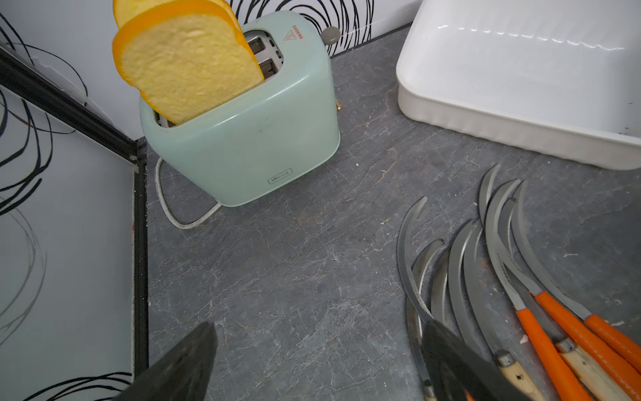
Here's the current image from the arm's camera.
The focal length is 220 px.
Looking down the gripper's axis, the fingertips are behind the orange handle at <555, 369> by 7 cm.
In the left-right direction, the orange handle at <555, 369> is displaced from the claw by 25 cm right.
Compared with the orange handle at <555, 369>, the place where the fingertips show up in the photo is higher.
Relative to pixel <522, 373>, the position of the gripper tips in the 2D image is higher.
